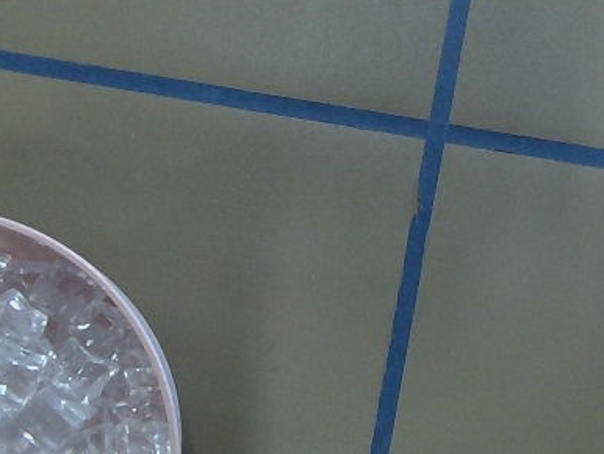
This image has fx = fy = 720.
[request] Check: point x=431, y=199 nearer than 40 inches to camera? (Y/N)
[reply] Y.
[request] Check: point x=39, y=66 nearer than 10 inches to camera? (Y/N)
[reply] N.
[request] Check: point x=421, y=404 nearer than 30 inches to camera? (Y/N)
[reply] Y.
[request] Check: point x=268, y=389 nearer than 8 inches to camera? (Y/N)
[reply] N.
[request] Check: point x=535, y=254 nearer than 8 inches to camera? (Y/N)
[reply] N.
